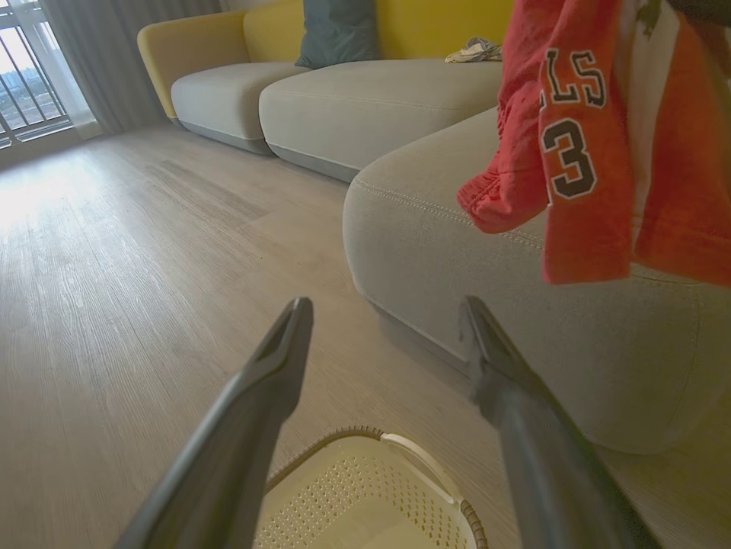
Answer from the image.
How far off is the spot at <207, 120> from whoever took this picture in m?
Answer: 2.05
For this photo, is the spot at <122, 364> or the spot at <456, 268> closer to the camera?
Answer: spot at <456, 268>
How far away does the spot at <331, 123> sit from the point where this was shot in m?
Answer: 1.25
The spot at <15, 81> — depth in m?
Answer: 2.57
What's the distance from my viewpoint to the spot at <221, 180> in m?
Answer: 1.70
